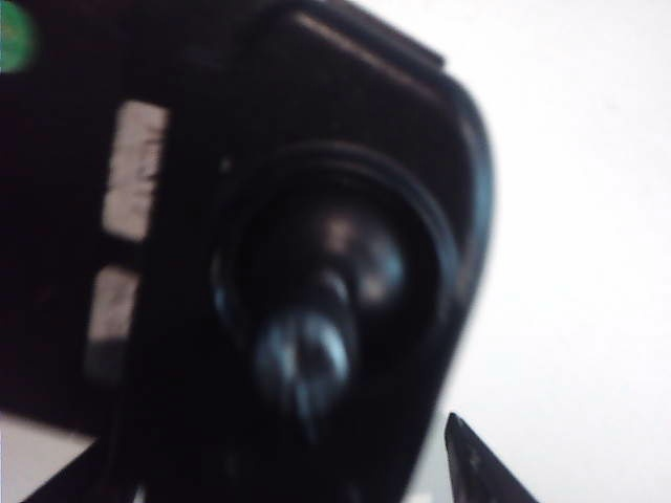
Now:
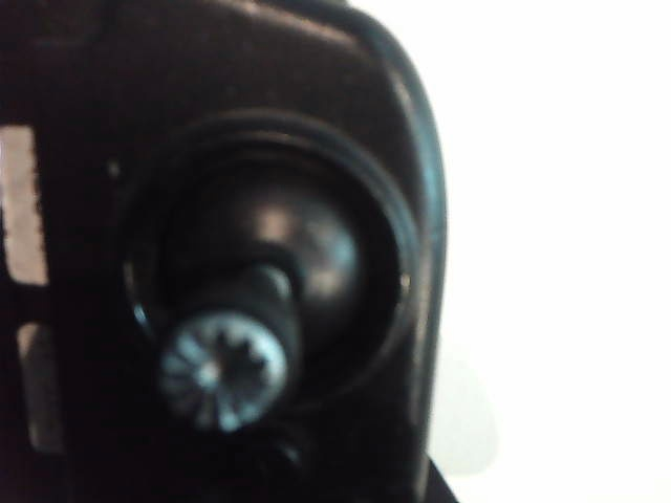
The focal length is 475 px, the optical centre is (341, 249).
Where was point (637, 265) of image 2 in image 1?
out of view
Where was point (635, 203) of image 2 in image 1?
out of view
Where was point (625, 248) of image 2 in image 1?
out of view
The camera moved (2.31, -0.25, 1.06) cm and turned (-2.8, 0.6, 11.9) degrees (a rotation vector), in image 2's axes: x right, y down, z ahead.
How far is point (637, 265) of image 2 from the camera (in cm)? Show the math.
In image 1: out of view, so can't triangulate
Estimated depth ≈ 9.3 cm
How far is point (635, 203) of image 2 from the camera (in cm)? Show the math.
In image 1: out of view, so can't triangulate
Estimated depth ≈ 8.9 cm
